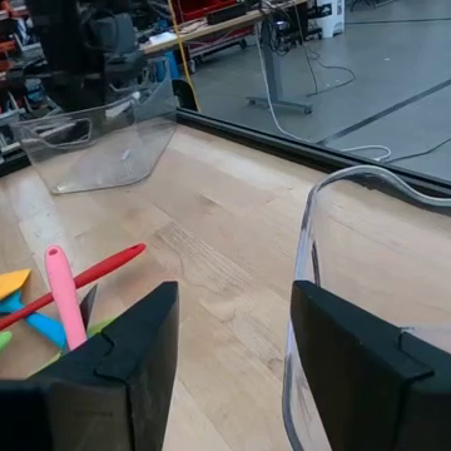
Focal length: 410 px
**Is it a move to the right to line the TCP up with the red spoon seen at <115, 261>?
[1] Yes
[2] No**
[2] No

**How far apart sideways are the gripper tips and the yellow spatula, and in what direction?
[1] 7 inches right
[2] 7 inches left**
[2] 7 inches left

**Would the hand remain short of the yellow spatula following a 16 inches forward move along its axis?
[1] Yes
[2] No**
[2] No

